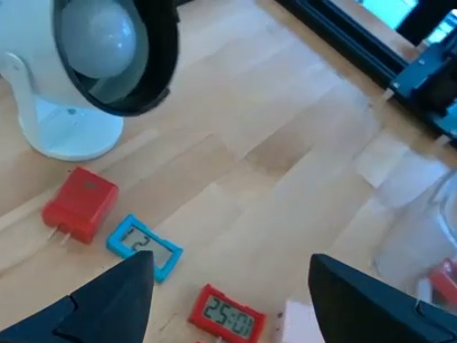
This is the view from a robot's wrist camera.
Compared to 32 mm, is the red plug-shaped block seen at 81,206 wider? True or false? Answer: true
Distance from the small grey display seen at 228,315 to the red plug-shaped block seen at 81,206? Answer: 16.2 cm
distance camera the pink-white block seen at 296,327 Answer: 31.8 cm
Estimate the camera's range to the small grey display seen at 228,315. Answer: 32.1 cm
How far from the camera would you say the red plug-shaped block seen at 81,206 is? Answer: 31.6 cm
